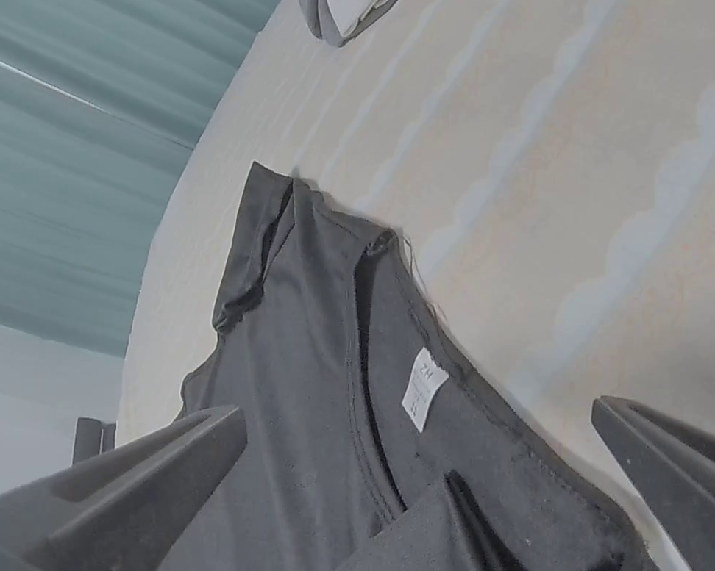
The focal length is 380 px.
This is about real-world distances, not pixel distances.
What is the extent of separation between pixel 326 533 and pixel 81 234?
86.57 inches

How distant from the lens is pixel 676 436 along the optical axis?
0.06 meters

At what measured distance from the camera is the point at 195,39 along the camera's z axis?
1.28 m

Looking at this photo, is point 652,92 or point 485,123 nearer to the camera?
point 652,92

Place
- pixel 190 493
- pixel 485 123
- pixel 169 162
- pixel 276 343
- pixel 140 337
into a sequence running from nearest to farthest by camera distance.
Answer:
1. pixel 190 493
2. pixel 485 123
3. pixel 276 343
4. pixel 140 337
5. pixel 169 162

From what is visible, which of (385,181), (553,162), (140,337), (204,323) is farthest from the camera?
(140,337)

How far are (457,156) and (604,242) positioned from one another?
95mm

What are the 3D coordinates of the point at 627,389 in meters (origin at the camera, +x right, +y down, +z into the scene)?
(0.080, 0.035, 0.099)

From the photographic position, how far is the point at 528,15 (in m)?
0.16

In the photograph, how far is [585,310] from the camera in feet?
0.38

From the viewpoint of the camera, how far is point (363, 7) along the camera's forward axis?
0.30 meters

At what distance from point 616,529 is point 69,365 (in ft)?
9.70

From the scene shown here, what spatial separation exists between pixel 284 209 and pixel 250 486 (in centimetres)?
22.4

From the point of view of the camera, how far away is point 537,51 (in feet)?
0.50

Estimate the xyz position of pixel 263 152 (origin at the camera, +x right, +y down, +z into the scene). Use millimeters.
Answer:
(-128, -172, 484)

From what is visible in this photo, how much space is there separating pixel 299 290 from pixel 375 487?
0.15 m

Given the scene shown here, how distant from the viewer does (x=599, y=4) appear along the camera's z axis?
12.4 cm

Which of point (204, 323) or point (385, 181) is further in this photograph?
point (204, 323)

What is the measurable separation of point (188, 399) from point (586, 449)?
16.29 inches

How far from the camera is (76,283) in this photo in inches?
79.11

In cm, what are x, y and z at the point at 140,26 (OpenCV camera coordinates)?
(-89.3, -96.2, 118.9)

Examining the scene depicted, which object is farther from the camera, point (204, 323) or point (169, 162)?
point (169, 162)

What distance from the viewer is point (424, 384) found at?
16.4cm
